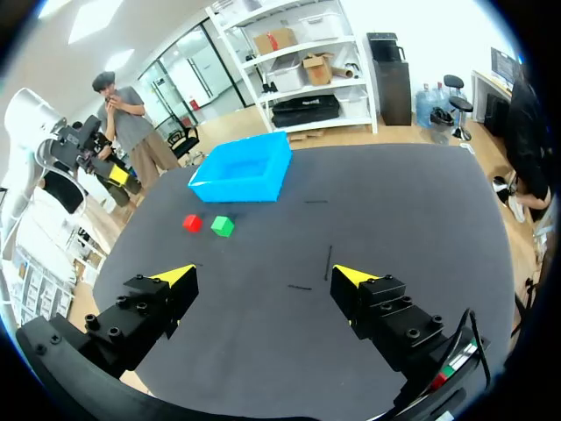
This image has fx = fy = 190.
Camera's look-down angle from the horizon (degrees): 47
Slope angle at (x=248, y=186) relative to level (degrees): 87
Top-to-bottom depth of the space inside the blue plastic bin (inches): 2.8
